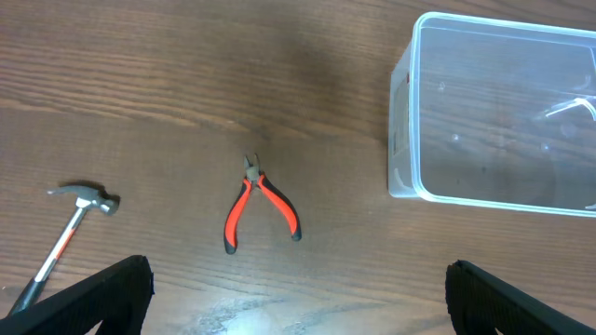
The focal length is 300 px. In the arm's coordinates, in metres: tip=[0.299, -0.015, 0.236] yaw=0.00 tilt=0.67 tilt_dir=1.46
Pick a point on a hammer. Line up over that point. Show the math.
Hammer: pixel (91, 198)
Where the gripper would land: (279, 244)
Offset right in the image ≈ -0.198 m
Offset up in the image ≈ 0.045 m
Image right, in the arm's axes = (cos(yaw), sin(yaw)) = (cos(0.00), sin(0.00)) = (1.000, 0.000)
Image up, in the arm's axes = (-sin(yaw), cos(yaw)) = (0.000, 1.000)
Move = offset right × image right + offset up × image up = -0.198 × (1.000, 0.000) + 0.045 × (0.000, 1.000) = (-0.198, 0.045) m
Target = tip + move = (0.299, -0.015) + (-0.198, 0.045) = (0.101, 0.030) m
Length of the move = √((-0.198)² + 0.045²) = 0.203 m
Lined up before moving (within 0.02 m)? 0.203 ≥ 0.02, so no
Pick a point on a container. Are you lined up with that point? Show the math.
Container: pixel (494, 106)
Where the gripper would land: (279, 244)
Offset right in the image ≈ 0.273 m
Offset up in the image ≈ 0.174 m
Image right, in the arm's axes = (cos(yaw), sin(yaw)) = (cos(0.00), sin(0.00)) = (1.000, 0.000)
Image up, in the arm's axes = (-sin(yaw), cos(yaw)) = (0.000, 1.000)
Move = offset right × image right + offset up × image up = 0.273 × (1.000, 0.000) + 0.174 × (0.000, 1.000) = (0.273, 0.174) m
Target = tip + move = (0.299, -0.015) + (0.273, 0.174) = (0.572, 0.159) m
Length of the move = √(0.273² + 0.174²) = 0.324 m
Lined up (within 0.02 m)? 0.324 ≥ 0.02, so no
